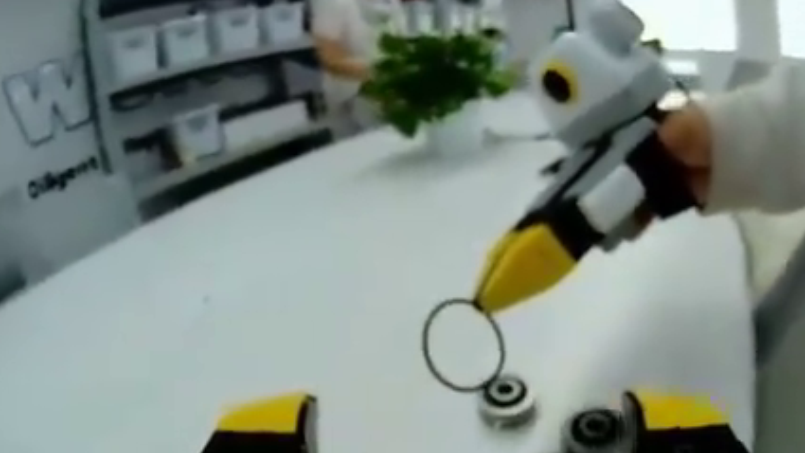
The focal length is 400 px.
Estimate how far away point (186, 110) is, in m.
2.176
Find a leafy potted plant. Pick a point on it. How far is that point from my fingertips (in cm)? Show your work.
Where the fingertips would meet: pixel (473, 399), depth ≈ 11.6 cm
Leafy potted plant: pixel (429, 80), depth ≈ 82.3 cm
Ahead = object depth − fingertip depth = 82.3 − 11.6 = 70.7 cm
Right of the fingertips ≈ -7.5 cm
Down from the fingertips ≈ -33.3 cm
Total distance = √(ahead² + right² + down²) = √(70.7² + (-7.5)² + (-33.3)²) = 78.5 cm
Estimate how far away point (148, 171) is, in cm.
200.4
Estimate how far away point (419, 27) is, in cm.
333.0
